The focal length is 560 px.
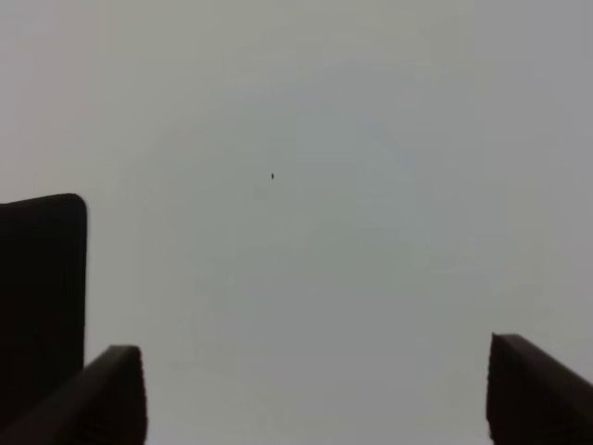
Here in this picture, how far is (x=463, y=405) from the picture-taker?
0.373 metres

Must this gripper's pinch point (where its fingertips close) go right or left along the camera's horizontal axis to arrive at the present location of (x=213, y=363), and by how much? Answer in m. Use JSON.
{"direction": "left", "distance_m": 0.062}

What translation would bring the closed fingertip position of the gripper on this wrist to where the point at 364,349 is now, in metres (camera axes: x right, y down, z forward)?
(0.043, 0.058, 0.273)

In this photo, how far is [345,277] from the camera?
0.415 m

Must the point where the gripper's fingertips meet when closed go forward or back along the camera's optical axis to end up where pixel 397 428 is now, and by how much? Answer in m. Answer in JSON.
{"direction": "forward", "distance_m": 0.251}

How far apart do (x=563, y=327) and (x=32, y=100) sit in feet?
1.522

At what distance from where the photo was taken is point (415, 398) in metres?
0.377

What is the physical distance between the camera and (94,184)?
1.525ft

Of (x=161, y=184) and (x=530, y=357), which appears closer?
(x=530, y=357)

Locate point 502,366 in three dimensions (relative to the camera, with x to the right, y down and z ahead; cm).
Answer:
(4.0, 2.8, 11.0)

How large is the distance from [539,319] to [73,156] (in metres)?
0.384

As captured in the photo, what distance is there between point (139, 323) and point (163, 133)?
0.160 m

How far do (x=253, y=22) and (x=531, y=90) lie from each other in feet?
0.803

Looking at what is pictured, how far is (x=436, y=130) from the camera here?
17.89 inches

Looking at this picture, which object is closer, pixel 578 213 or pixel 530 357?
pixel 530 357

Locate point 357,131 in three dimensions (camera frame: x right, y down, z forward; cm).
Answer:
(4.8, -7.5, 46.1)

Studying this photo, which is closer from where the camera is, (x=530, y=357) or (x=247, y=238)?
(x=530, y=357)

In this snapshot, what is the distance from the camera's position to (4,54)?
1.712ft

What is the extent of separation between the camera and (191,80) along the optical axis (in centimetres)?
49.4

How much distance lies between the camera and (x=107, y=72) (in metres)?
0.504

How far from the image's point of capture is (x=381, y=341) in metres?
0.394

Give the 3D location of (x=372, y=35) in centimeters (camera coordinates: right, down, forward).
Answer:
(6.4, -16.3, 49.3)

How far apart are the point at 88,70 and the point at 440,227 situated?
33.5 centimetres

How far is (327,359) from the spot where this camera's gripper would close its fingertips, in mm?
281

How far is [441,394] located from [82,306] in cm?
26.7
